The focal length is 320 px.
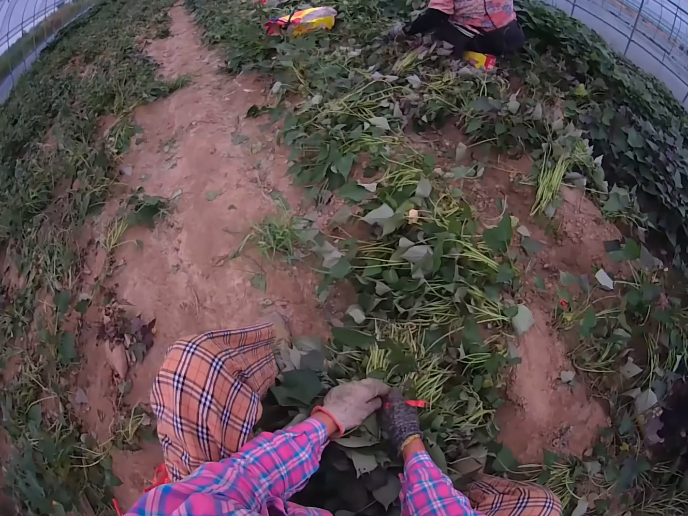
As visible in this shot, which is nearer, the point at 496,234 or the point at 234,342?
the point at 234,342

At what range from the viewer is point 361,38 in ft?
4.874

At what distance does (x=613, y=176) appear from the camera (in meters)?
0.954

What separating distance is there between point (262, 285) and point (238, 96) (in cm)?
116.2

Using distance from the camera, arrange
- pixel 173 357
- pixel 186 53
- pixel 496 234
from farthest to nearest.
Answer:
pixel 186 53 > pixel 496 234 > pixel 173 357

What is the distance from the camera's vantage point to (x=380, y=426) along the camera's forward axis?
55.9cm

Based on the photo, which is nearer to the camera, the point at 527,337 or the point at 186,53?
the point at 527,337

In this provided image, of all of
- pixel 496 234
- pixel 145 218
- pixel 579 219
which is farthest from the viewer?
pixel 145 218

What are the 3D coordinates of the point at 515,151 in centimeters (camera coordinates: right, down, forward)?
(61.1, -39.3, 98.4)

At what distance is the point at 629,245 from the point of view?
2.159 ft

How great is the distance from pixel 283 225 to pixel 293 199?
0.163 m

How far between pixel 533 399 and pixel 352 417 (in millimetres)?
465

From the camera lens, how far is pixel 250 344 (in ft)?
1.769

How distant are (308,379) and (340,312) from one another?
0.329 meters

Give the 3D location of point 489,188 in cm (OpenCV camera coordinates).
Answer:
(52.7, -25.8, 105.4)

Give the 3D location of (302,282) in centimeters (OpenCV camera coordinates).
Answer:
(-12.1, 7.1, 92.8)

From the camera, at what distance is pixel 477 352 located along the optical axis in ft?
2.054

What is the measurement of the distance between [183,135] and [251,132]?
33.4 centimetres

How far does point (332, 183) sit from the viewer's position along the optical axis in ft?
3.352

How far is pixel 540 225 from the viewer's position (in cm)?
92.5

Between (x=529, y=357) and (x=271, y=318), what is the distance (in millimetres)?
661

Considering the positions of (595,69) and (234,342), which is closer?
(234,342)

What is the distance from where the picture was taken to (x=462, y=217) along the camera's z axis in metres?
0.790
